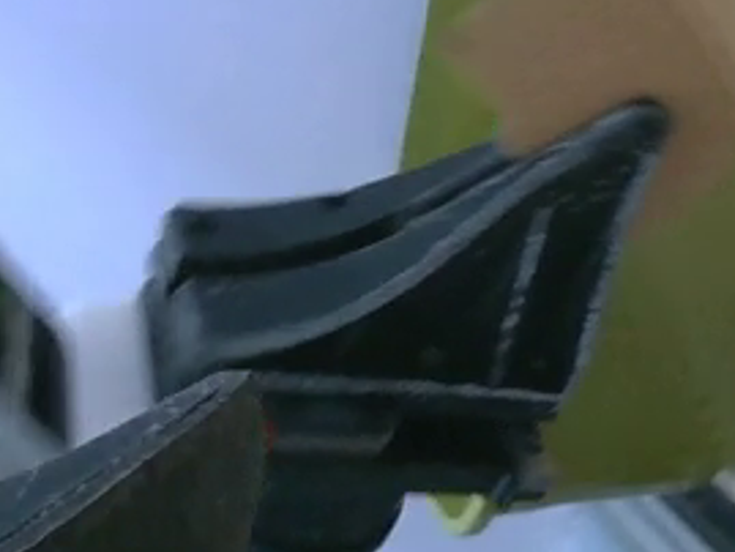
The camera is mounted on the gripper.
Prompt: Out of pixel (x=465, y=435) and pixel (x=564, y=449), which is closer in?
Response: Pixel (x=465, y=435).

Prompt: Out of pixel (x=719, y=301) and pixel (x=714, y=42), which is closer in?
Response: Pixel (x=714, y=42).

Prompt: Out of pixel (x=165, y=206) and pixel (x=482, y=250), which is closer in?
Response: Pixel (x=482, y=250).

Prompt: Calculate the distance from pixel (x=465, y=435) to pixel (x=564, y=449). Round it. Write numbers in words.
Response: Twenty-five centimetres.

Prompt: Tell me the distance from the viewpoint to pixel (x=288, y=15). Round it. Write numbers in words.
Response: Seventy centimetres.

